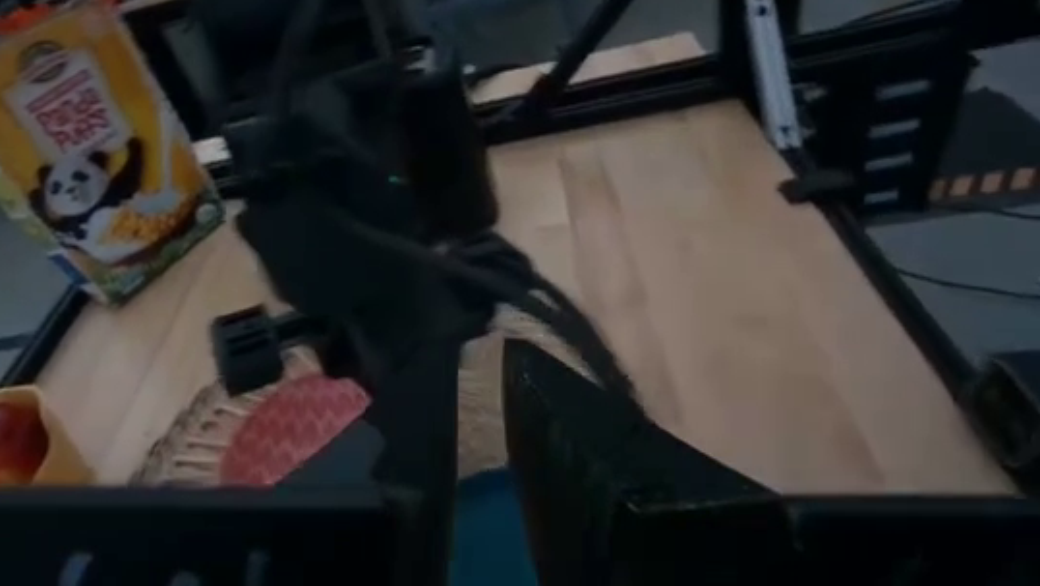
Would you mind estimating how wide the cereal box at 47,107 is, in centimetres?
About 26.4 centimetres across.
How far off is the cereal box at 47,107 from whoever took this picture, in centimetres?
It's 56.7 centimetres away.
